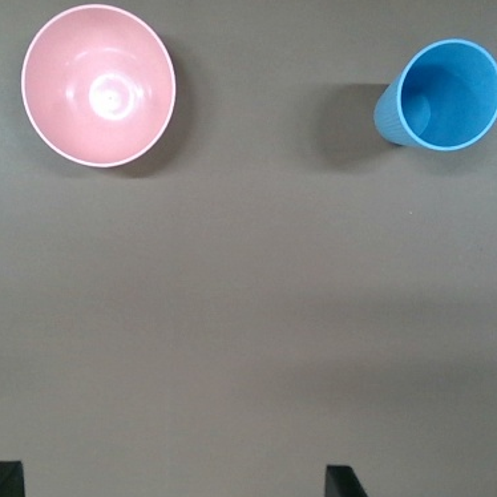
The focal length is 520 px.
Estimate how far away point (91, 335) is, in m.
0.546
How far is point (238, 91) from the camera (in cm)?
49.7
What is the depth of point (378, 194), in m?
0.514
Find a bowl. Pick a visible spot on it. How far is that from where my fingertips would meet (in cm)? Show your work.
Where the fingertips would meet: pixel (179, 476), depth ≈ 16.4 cm
Bowl: pixel (99, 71), depth ≈ 48.4 cm
Ahead = object depth − fingertip depth = 48.4 − 16.4 = 32.0 cm
Right of the fingertips ≈ -9.7 cm
Down from the fingertips ≈ -26.6 cm
Total distance = √(ahead² + right² + down²) = √(32.0² + (-9.7)² + (-26.6)²) = 42.7 cm
